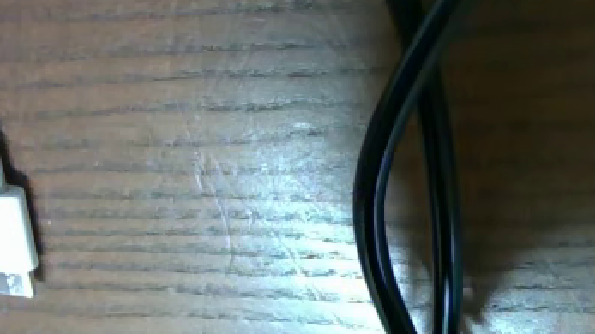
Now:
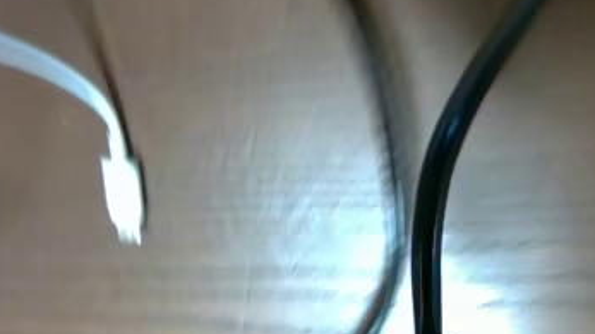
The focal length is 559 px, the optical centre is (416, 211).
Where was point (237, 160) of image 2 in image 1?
[165, 193]
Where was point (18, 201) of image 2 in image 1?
out of view
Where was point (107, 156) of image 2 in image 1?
out of view
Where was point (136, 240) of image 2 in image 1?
[23, 298]
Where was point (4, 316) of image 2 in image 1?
out of view
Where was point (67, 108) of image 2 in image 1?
out of view
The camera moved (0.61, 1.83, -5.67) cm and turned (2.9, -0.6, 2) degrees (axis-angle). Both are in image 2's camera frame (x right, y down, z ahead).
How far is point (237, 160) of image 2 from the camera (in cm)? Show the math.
Match in image 1: (165, 193)
Lens distortion: small
With the camera's turn undone = (165, 193) rotated by (-2.9, 0.6, -2) degrees = (172, 230)
Shift in y = 230 − 160 = 70 px
Pixels from centre = 230 − 211 = 19 px
Depth = (focal length × move down − pixels from centre × move ahead) / shift = (559 × 1.83 − 19 × (-5.67)) / 70 = (1022.97 − (-107.73)) / 70 = 1130.7 / 70 = 16.2 cm
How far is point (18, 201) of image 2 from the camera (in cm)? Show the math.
Match in image 1: out of view, so can't triangulate
Estimated depth ≈ 17.2 cm
